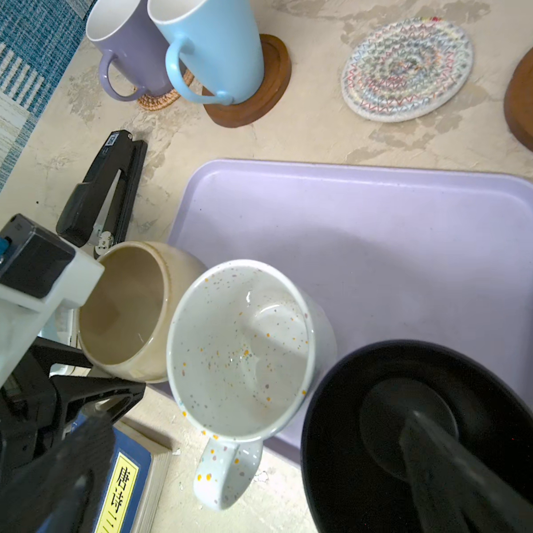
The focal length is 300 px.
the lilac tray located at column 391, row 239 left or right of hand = right
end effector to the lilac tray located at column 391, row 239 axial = 15.7 cm
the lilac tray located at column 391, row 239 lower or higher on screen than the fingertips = higher
